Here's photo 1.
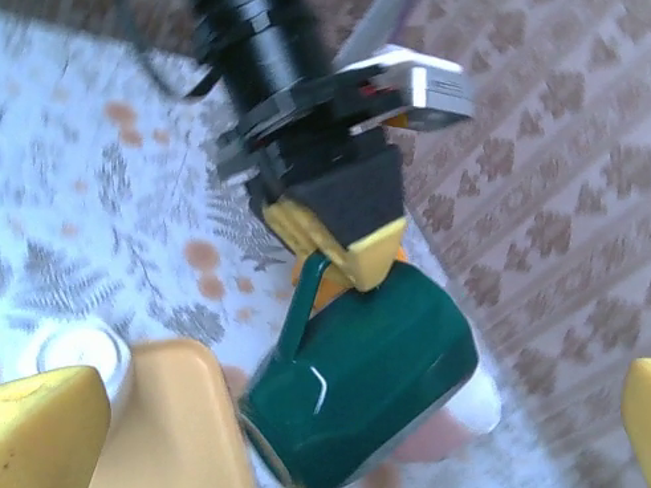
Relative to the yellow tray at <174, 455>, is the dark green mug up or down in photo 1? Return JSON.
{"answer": "up"}
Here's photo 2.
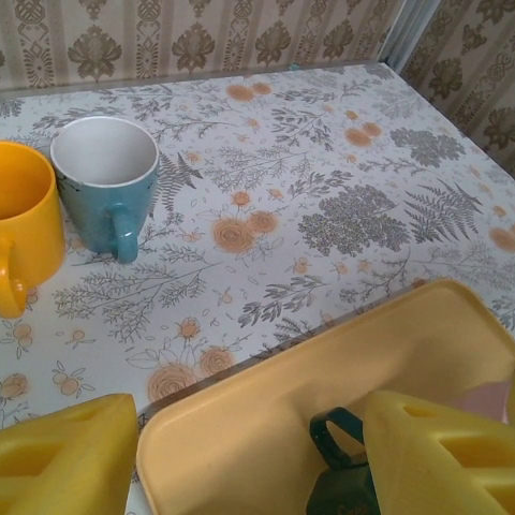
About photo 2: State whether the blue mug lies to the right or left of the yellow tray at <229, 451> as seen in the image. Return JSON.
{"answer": "left"}
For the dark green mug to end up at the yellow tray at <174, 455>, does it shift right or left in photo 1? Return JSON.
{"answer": "left"}
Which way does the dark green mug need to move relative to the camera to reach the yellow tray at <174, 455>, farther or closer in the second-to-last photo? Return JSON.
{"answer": "farther"}
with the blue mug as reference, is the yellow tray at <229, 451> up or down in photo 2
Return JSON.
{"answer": "down"}
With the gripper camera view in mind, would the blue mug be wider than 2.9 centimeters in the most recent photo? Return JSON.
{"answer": true}
